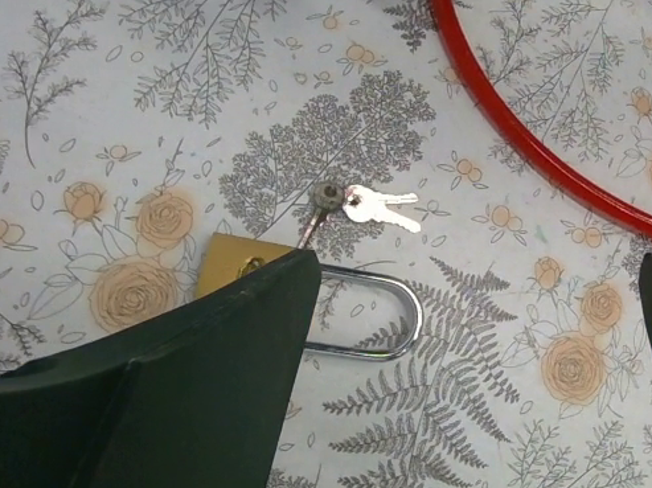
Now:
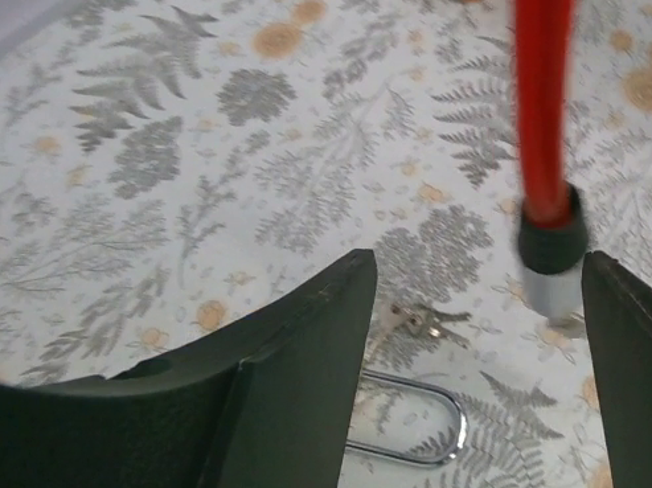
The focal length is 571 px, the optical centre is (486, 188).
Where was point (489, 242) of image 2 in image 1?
[432, 115]
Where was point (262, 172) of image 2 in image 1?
[131, 13]
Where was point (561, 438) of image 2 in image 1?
[515, 319]
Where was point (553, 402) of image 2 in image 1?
[506, 285]
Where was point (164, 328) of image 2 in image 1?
[15, 219]
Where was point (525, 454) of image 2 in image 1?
[480, 337]
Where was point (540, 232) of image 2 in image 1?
moved
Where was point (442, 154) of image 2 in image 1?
[371, 6]
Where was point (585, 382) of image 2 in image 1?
[537, 264]
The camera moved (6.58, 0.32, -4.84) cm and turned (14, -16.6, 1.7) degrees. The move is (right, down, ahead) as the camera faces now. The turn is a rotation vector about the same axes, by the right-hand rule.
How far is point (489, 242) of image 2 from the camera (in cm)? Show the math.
In image 1: (432, 115)
Lens distortion: small
Corrected for the turn = (432, 115) rotated by (-14, 16.6, -1.7) degrees = (600, 255)
Parallax in x = 600 - 489 = 111 px
Pixels from centre = 600 - 486 = 114 px
Depth = (focal length * move right - pixels from centre * move ahead) / parallax = (571 * 6.58 - 114 * (-4.84)) / 111 = (3757.18 - (-551.76)) / 111 = 4308.94 / 111 = 38.8 cm
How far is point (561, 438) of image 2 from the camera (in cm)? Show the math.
In image 1: (515, 319)
Lens distortion: small
Corrected for the turn = (515, 319) rotated by (-14, 16.6, -1.7) degrees = (708, 489)
Parallax in x = 708 - 561 = 147 px
Pixels from centre = 708 - 486 = 222 px
Depth = (focal length * move right - pixels from centre * move ahead) / parallax = (571 * 6.58 - 222 * (-4.84)) / 147 = (3757.18 - (-1074.48)) / 147 = 4831.66 / 147 = 32.9 cm
